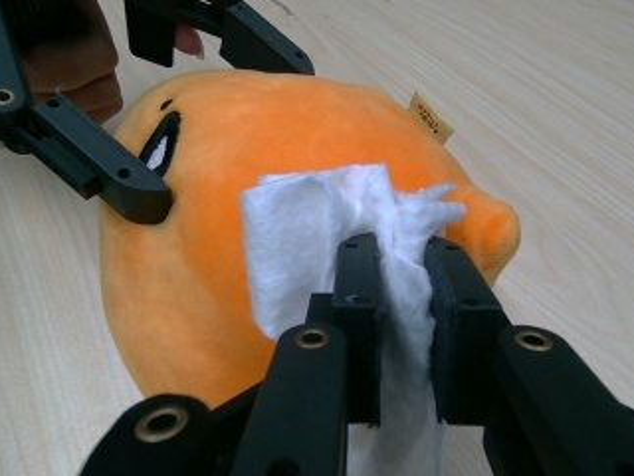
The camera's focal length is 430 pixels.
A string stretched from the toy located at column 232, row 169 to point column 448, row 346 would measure 73 millimetres.
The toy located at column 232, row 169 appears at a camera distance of 116 millimetres.
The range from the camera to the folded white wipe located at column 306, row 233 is 93 millimetres.
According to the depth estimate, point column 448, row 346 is 72 millimetres from the camera.
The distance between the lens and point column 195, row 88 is 147 millimetres.
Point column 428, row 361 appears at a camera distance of 82 millimetres.
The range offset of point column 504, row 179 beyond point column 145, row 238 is 97 millimetres.
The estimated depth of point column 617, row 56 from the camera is 305 millimetres.
